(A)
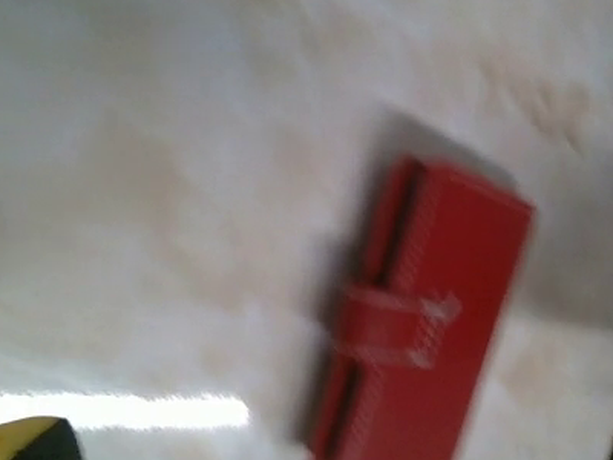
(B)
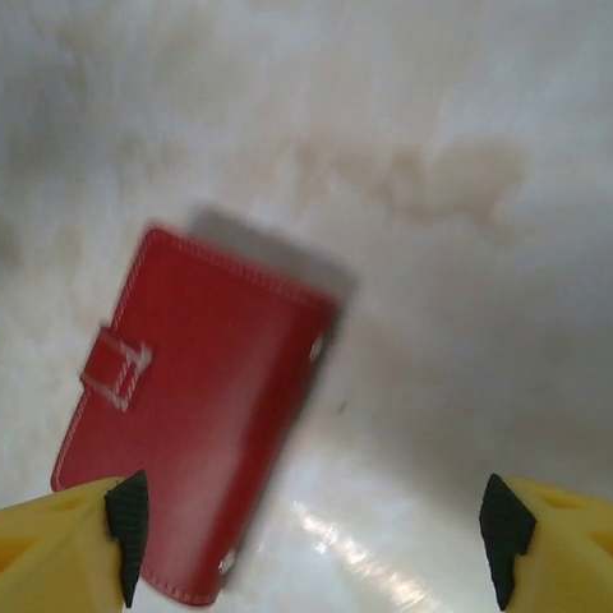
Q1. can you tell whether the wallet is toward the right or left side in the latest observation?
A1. left

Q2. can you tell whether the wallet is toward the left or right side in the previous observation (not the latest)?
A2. right

